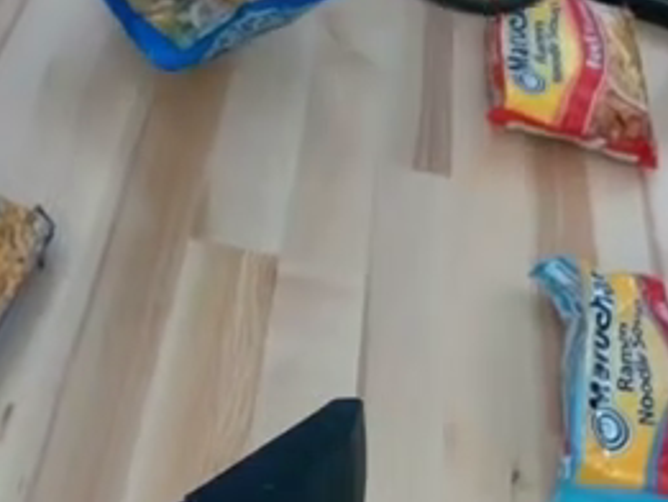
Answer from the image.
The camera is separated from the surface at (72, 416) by 34.5 cm.
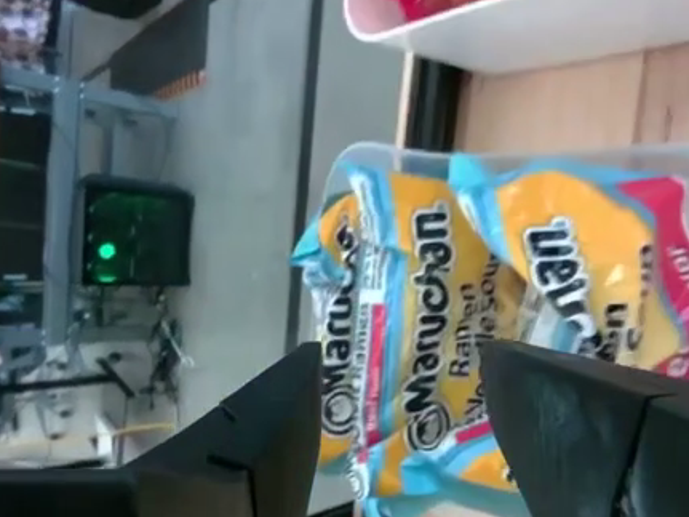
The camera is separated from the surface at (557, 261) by 13.9 cm.
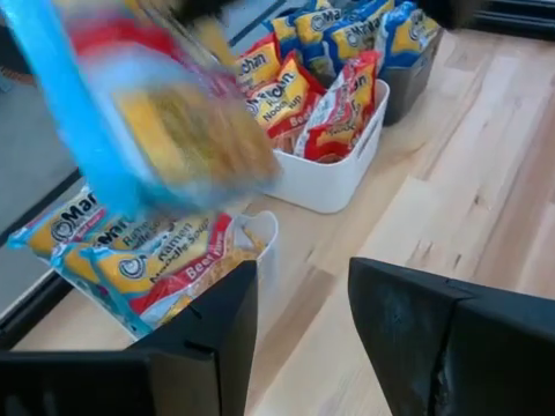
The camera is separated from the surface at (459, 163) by 41.7 cm.
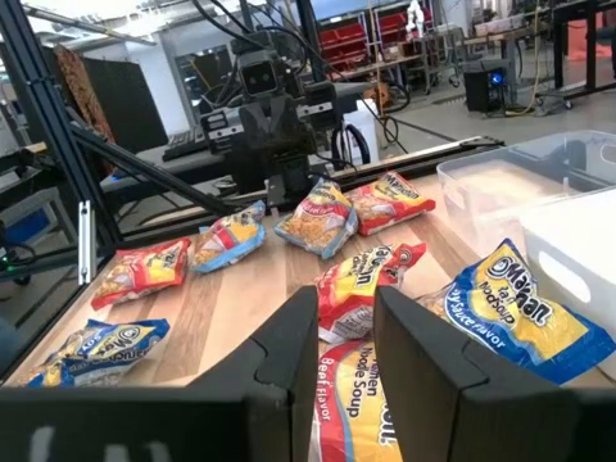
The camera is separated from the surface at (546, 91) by 351.6 cm.
